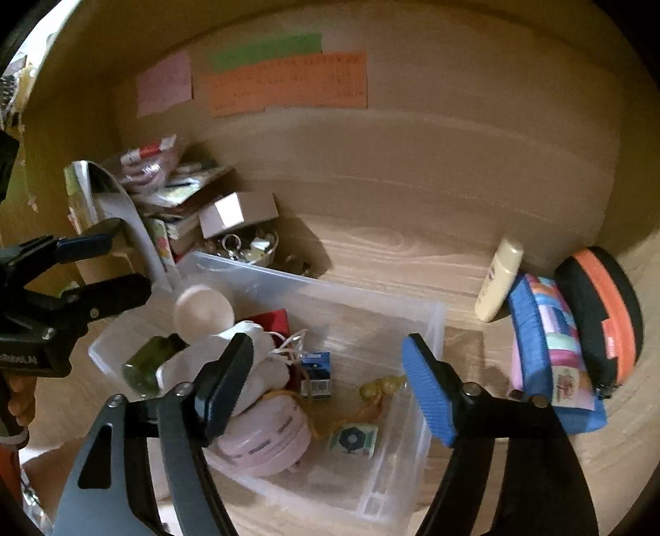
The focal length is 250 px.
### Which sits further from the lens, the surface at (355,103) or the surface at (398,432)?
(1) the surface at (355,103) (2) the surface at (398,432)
1

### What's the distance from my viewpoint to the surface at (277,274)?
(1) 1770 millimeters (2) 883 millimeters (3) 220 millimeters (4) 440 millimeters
3

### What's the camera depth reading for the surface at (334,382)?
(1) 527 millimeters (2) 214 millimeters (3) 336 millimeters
2

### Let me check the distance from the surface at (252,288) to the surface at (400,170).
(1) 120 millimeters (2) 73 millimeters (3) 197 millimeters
3

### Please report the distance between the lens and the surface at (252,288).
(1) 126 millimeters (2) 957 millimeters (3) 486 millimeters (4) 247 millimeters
4

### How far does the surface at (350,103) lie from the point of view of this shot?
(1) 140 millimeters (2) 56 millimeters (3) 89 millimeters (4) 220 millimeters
4

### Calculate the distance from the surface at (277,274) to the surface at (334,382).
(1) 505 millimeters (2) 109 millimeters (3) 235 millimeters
2

